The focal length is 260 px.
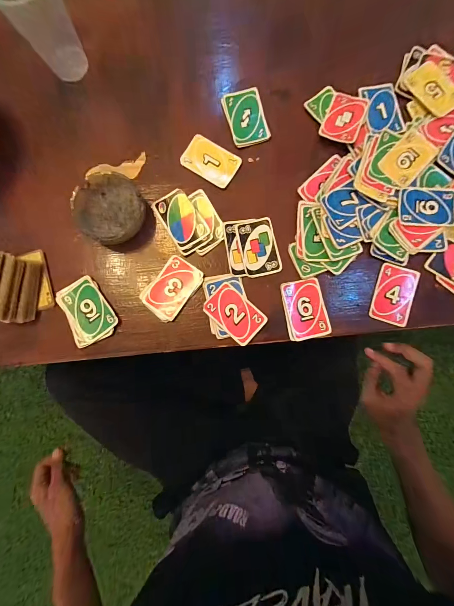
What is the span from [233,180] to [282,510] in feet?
1.551

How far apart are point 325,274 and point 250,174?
19.0cm

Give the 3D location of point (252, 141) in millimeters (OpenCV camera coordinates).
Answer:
(38, -247, 390)

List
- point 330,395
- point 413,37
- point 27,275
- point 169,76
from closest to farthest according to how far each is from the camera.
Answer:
point 27,275, point 169,76, point 413,37, point 330,395

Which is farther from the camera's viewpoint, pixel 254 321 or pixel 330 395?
pixel 330 395

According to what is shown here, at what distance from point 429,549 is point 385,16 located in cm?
86.3

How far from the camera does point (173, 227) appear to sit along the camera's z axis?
381 mm

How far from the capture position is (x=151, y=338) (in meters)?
0.370

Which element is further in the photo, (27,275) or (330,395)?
(330,395)

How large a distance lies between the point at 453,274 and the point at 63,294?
56.8cm

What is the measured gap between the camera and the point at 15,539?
0.647 meters

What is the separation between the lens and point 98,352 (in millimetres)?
367

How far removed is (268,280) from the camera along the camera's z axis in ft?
1.239

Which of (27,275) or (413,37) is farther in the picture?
(413,37)

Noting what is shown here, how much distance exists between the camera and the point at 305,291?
37.4 centimetres

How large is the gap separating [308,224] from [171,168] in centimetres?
22.5

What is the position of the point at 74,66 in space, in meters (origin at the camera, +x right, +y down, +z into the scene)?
(-0.229, -0.353, 0.381)

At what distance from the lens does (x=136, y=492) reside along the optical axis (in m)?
0.656

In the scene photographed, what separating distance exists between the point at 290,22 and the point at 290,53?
3.8 cm

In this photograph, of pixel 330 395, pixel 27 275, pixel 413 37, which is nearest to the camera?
pixel 27 275

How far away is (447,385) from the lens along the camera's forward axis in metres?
0.657

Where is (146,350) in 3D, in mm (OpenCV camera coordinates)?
(-117, 69, 369)

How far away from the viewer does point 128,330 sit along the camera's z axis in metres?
0.371
